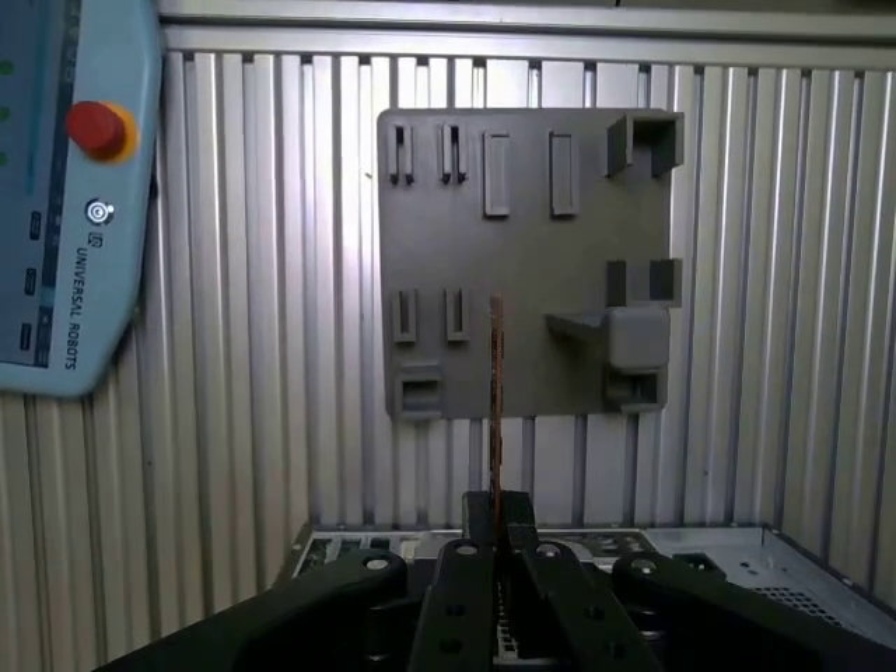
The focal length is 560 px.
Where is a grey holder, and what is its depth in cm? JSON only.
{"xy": [536, 209], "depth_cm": 38.7}
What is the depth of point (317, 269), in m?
0.391
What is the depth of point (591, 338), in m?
0.290
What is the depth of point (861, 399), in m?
0.419
